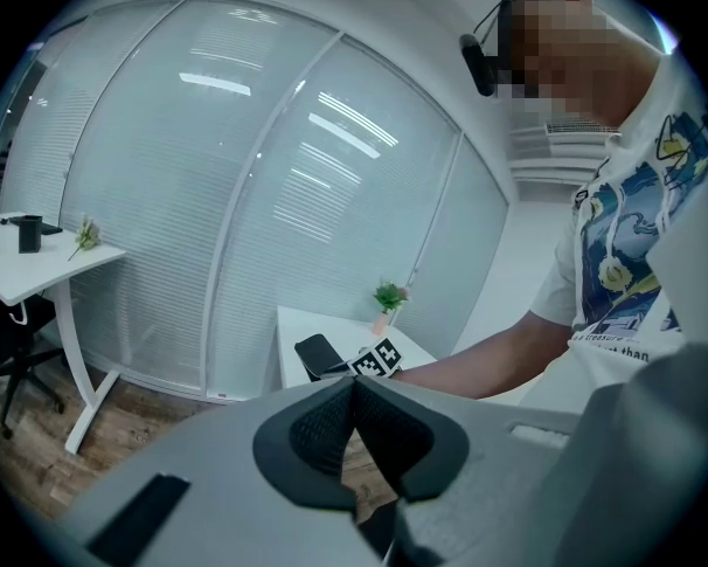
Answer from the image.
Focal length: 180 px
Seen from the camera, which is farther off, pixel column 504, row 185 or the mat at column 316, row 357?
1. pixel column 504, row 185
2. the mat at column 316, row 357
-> 1. pixel column 504, row 185
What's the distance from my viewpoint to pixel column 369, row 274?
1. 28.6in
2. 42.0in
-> 2. 42.0in
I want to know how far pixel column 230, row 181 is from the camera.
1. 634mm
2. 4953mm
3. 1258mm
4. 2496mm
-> 1. 634mm
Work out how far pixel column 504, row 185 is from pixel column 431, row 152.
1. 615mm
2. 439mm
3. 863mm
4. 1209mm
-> 4. 1209mm
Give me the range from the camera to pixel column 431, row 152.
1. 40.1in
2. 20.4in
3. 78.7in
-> 1. 40.1in
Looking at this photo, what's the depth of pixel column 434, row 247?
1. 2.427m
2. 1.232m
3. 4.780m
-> 2. 1.232m
